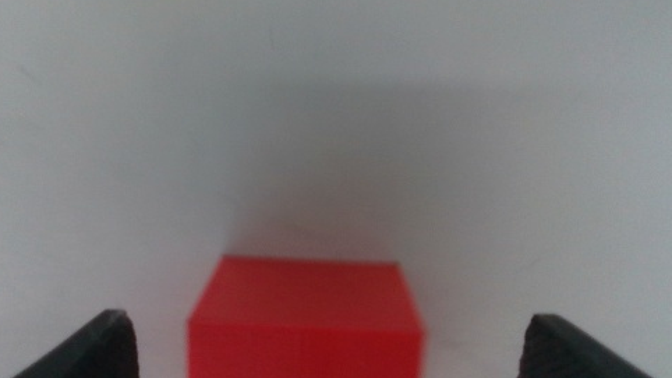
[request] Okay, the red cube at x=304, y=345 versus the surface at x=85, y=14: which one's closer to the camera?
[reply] The red cube at x=304, y=345
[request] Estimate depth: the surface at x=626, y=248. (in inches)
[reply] Approximately 7.2 in
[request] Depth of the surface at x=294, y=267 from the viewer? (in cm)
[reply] Approximately 17.7 cm
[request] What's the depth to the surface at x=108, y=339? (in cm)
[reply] Approximately 9.9 cm
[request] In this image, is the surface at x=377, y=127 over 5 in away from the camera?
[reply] Yes
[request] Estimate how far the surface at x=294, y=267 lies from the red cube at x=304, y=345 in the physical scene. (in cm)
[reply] Approximately 3.7 cm
